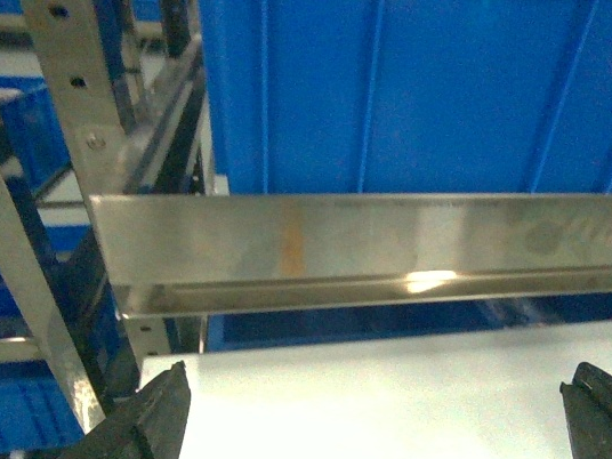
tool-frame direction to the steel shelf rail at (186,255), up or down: down
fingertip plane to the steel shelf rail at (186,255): 22cm
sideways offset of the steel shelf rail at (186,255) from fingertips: 11cm left
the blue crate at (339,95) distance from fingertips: 24cm
